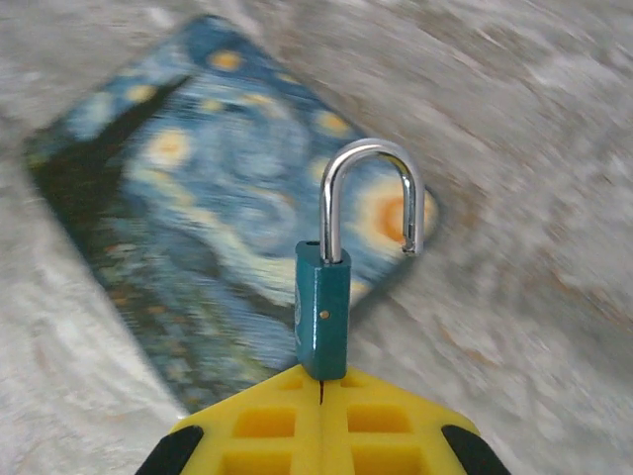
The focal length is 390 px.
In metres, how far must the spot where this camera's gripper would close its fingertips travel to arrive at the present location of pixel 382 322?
0.125

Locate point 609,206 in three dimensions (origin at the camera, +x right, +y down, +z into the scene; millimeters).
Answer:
(168, -18, 221)

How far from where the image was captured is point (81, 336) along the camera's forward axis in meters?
0.231

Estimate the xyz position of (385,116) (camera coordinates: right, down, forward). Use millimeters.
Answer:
(45, -81, 260)

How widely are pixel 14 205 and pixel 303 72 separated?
22.7 cm

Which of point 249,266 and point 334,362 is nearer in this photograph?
point 334,362

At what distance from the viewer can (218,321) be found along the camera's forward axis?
14.9cm

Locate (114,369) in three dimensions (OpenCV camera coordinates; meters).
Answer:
(-0.118, 0.077, 0.222)

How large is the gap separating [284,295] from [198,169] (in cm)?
7.1

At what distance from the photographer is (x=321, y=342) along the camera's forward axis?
0.078 meters

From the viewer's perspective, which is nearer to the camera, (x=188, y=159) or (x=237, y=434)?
(x=237, y=434)

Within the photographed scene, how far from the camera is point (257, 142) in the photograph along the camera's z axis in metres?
0.175

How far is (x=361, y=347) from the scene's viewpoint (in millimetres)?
210

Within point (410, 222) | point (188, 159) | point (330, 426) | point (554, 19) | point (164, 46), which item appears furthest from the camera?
point (554, 19)

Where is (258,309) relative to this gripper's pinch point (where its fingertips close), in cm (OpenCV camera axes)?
(-2.4, -0.8, 5.5)

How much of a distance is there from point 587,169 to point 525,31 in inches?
4.52

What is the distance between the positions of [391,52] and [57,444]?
1.063 ft

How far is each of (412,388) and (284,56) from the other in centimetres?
24.4

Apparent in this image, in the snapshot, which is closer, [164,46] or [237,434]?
[237,434]

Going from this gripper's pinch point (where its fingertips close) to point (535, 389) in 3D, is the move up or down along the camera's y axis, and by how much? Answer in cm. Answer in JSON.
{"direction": "down", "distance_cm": 4.1}

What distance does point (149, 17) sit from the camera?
0.322 metres

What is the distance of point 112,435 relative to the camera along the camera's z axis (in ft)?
0.687

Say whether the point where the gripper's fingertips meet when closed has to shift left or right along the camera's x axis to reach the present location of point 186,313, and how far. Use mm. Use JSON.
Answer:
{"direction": "left", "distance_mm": 53}

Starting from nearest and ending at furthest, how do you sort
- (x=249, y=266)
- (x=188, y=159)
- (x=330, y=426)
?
(x=330, y=426) → (x=249, y=266) → (x=188, y=159)

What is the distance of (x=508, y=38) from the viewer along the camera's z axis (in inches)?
10.68

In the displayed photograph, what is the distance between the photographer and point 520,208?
0.746 ft

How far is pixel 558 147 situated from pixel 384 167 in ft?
0.473
